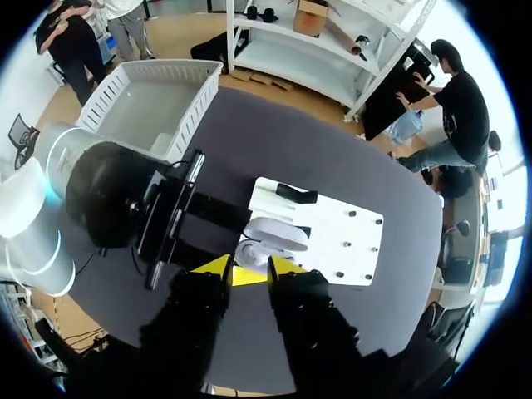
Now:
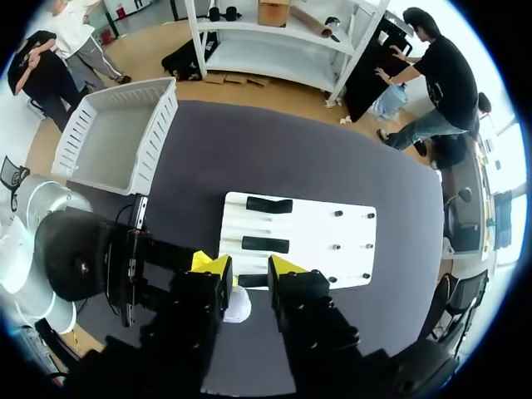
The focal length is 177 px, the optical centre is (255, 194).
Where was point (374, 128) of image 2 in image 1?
[386, 149]
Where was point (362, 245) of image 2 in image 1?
[369, 248]
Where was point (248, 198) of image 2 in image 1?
[279, 184]
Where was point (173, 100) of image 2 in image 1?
[215, 84]
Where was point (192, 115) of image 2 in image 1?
[228, 102]
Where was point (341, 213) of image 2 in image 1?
[354, 214]
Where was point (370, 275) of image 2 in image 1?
[372, 277]
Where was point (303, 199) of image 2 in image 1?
[324, 196]
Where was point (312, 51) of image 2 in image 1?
[339, 65]
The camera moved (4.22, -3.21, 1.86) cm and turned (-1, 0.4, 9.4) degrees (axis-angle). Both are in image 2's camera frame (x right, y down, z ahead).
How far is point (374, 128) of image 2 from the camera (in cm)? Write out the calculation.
Match in image 1: (386, 149)
Lens distortion: too large to triangulate
Depth by eye ~ 121.7 cm
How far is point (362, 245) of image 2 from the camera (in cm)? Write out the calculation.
Match in image 1: (369, 248)
Lens distortion: too large to triangulate
Depth by eye ~ 28.0 cm
